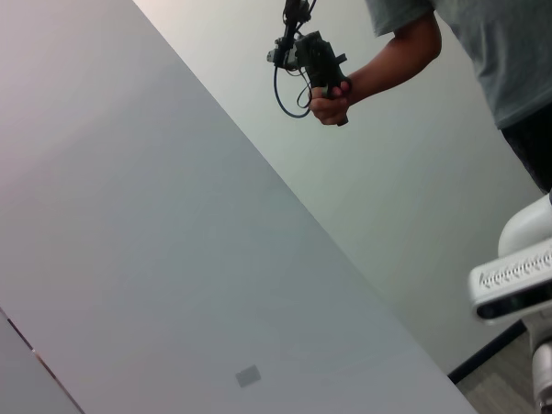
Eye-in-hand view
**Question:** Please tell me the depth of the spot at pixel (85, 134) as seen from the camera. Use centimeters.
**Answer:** Approx. 77.6 cm

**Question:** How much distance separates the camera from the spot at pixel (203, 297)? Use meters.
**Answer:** Approx. 0.763 m

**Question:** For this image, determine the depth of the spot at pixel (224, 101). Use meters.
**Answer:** Approx. 2.380 m

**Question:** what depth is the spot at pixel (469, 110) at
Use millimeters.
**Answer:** Approx. 2416 mm

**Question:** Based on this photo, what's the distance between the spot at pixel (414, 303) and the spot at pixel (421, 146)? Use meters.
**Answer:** Approx. 0.709 m

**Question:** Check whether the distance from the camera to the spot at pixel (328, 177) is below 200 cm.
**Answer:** No

